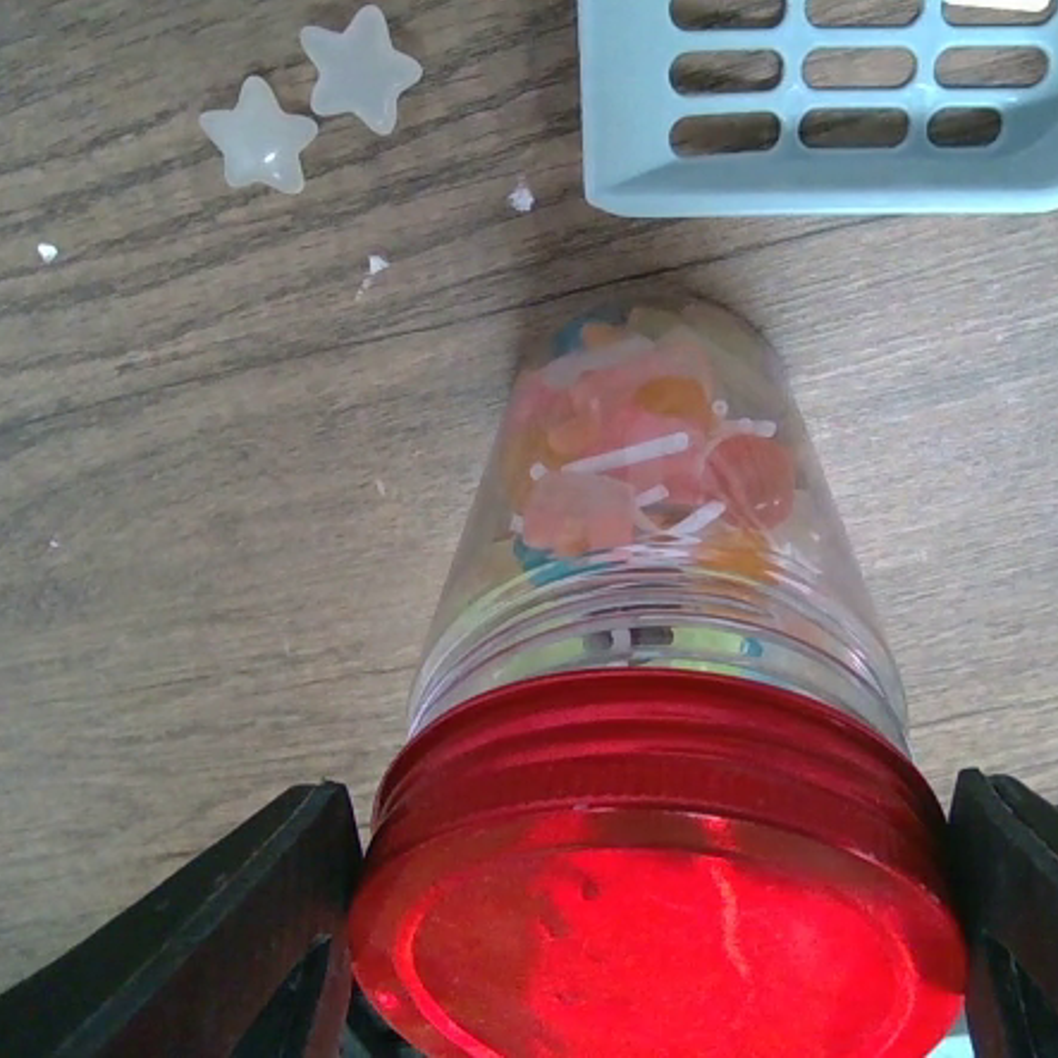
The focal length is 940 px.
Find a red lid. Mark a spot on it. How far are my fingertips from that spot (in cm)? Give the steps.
Where the fingertips would meet: at (655, 834), depth ≈ 9.5 cm
Red lid: at (643, 860), depth ≈ 8.1 cm
Forward = object depth − fingertip depth = 8.1 − 9.5 = -1.4 cm
Right of the fingertips ≈ -0.1 cm
Down from the fingertips ≈ -0.3 cm
Distance = √(forward² + right² + down²) = √((-1.4)² + (-0.1)² + (-0.3)²) = 1.4 cm
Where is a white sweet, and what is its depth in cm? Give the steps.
Pixel: (361, 72)
Edge pixels: (313, 92), (410, 57)
Span in pixels = √((410 − 313)² + (92 − 57)²) = 103 px
Physical span ≈ 2.0 cm
Depth = focal length × physical span ÷ span in pixels = 940 × 2.0 ÷ 103 = 18.3 cm
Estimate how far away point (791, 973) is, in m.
0.089
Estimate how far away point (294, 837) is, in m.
0.081
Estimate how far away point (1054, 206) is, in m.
0.165
